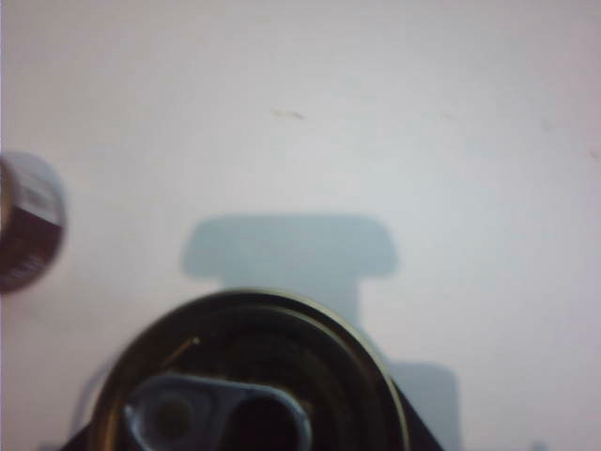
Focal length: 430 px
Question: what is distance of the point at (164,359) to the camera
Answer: The point at (164,359) appears at a camera distance of 71 millimeters.

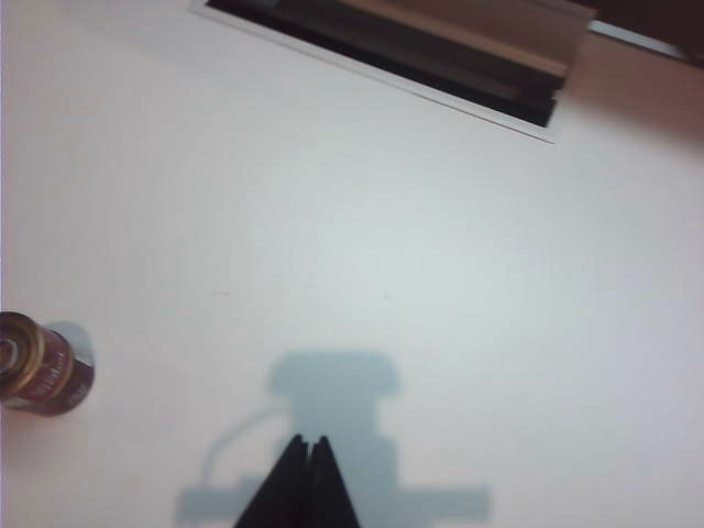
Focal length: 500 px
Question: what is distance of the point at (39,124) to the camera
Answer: The point at (39,124) appears at a camera distance of 467 millimeters.

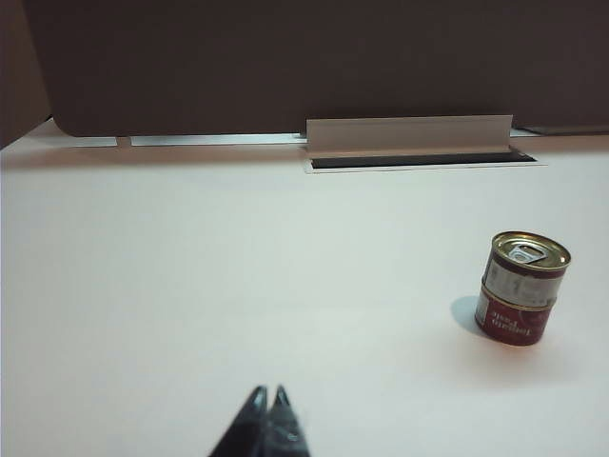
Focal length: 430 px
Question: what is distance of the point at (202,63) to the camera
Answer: The point at (202,63) appears at a camera distance of 735 millimeters.

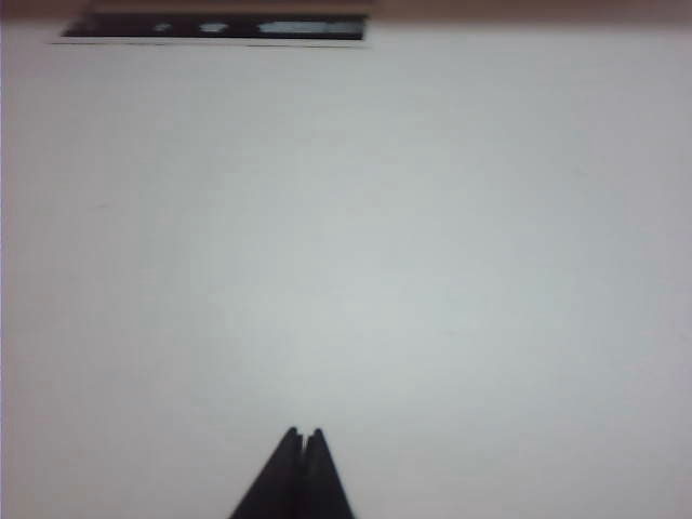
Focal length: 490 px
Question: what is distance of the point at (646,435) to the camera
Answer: The point at (646,435) appears at a camera distance of 276 millimeters.

